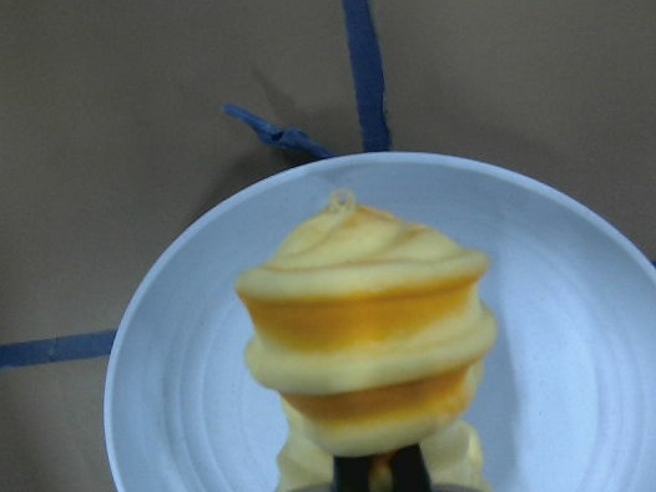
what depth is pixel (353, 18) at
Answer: 18.7cm
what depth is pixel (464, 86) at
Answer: 18.8cm
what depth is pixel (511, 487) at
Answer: 21.9cm
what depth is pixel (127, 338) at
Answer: 19.2cm
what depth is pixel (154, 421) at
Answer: 21.3cm
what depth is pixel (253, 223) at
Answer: 18.6cm
